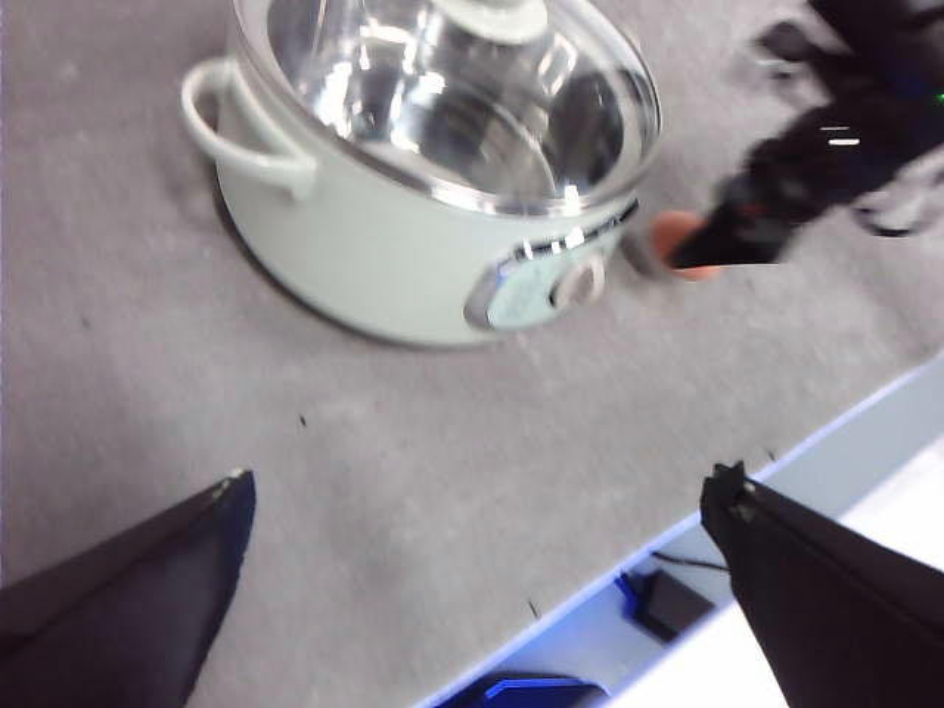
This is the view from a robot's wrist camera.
Work out how far left or right the sage-green pot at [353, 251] is from the claw. Use inches.
Answer: 2.5 in left, roughly.
Quick one: lateral offset from the jaws to the egg (inches)?
Answer: 5.6 in right.
How far does the hand have to reach forward to get level with the sage-green pot (inches)?
Answer: That'd be 8.4 in.
How far forward along the approach axis does the egg sit relative to the gripper's fingertips (inches)?
Answer: About 14.7 in along the axis.
